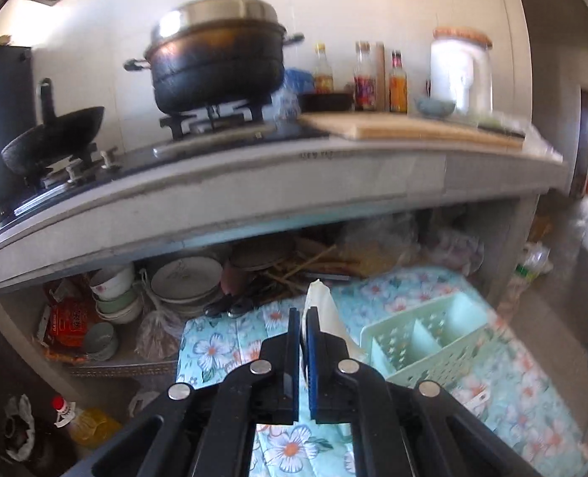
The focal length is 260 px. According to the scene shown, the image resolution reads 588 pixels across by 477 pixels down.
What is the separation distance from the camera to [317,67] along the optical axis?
639 mm

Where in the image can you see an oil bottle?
(84,423)

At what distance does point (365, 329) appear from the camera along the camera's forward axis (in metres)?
0.246

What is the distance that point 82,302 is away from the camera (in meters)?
0.583

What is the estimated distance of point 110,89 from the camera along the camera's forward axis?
56.6 centimetres

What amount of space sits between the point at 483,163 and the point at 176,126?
1.877 ft

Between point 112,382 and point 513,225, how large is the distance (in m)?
1.362

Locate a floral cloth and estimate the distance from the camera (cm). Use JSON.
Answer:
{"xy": [487, 375], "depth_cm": 26.6}

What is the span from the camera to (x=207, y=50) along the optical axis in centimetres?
31.2

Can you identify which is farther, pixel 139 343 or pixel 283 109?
pixel 283 109

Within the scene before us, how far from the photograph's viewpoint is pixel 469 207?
64.4 centimetres

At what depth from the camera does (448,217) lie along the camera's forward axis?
659 mm

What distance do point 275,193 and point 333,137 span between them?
0.118 meters

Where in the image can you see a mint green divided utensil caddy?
(424,350)

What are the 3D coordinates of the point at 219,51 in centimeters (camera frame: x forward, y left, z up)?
(31.7, 11.8, 29.9)

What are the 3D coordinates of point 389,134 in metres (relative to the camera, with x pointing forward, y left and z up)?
(0.299, -0.121, 0.136)

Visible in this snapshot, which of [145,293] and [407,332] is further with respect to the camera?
[145,293]

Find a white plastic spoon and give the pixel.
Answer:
(322,308)

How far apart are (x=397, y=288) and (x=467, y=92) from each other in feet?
2.036

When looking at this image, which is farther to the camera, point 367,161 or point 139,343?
point 139,343

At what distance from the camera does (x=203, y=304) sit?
54.6 cm
